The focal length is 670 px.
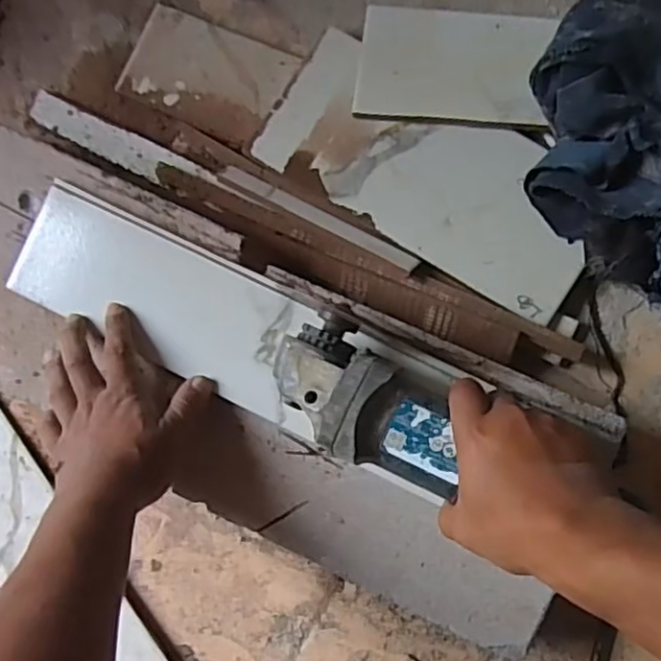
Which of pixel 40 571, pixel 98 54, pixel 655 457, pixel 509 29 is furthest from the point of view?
pixel 98 54

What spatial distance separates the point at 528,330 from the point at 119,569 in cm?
33.9

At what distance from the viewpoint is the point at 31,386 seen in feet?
1.876

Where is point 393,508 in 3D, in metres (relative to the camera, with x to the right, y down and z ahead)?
(0.048, 0.136, 0.498)

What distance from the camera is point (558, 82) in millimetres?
506

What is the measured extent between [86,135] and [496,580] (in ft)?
1.718

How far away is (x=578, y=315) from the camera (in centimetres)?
55.2

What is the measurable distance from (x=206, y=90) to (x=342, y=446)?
0.365m

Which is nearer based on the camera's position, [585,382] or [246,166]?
[585,382]

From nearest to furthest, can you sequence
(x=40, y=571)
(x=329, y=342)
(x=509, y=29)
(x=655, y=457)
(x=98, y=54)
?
1. (x=40, y=571)
2. (x=329, y=342)
3. (x=655, y=457)
4. (x=509, y=29)
5. (x=98, y=54)

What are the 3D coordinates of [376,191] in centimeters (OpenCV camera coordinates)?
(4.0, -11.6, 57.9)

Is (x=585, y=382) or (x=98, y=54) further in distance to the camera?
(x=98, y=54)

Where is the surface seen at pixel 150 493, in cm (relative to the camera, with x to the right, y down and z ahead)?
(-12.2, 11.2, 46.2)

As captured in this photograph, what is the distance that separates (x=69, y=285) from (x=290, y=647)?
0.356 meters

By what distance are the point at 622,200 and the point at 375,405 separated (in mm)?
252

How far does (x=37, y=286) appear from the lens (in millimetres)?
570

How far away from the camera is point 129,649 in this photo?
1.934 ft

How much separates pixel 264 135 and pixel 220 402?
0.777 ft

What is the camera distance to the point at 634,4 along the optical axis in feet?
1.640

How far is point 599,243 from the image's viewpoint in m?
0.527

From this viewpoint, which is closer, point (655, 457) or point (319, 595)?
point (655, 457)

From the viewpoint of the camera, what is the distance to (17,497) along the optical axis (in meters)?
0.627

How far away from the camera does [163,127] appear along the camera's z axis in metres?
0.639
